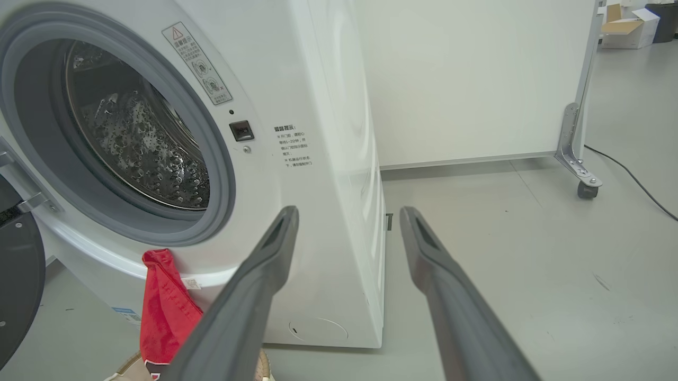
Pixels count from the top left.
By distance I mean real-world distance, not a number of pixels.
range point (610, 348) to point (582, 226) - 31.9 cm
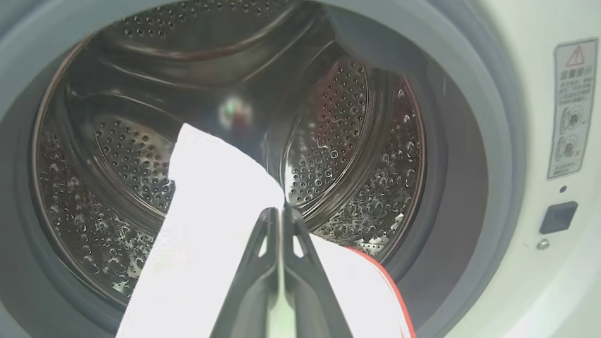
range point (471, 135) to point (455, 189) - 3.4 cm
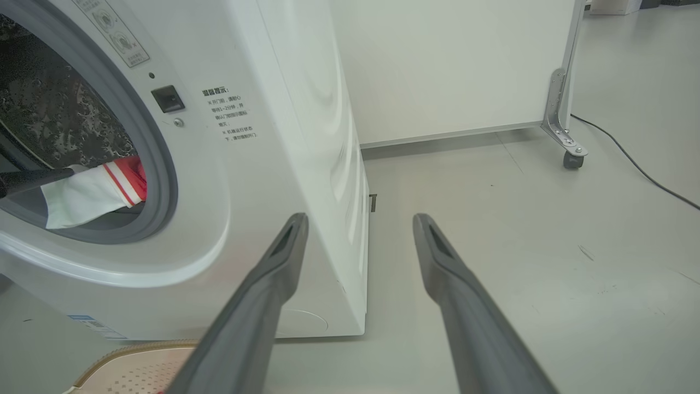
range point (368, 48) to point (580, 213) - 65.4 cm
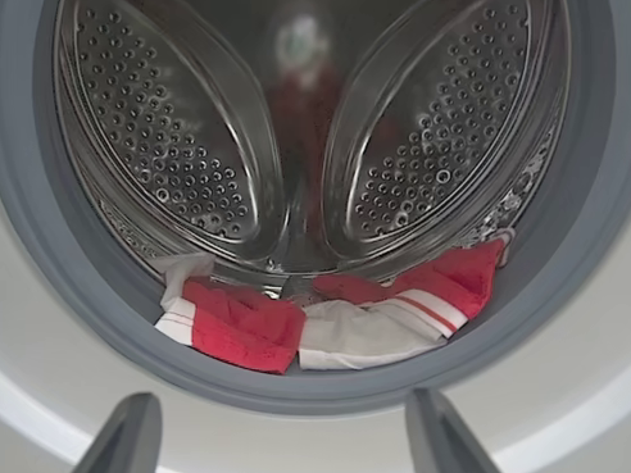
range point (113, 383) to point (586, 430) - 26.7 cm
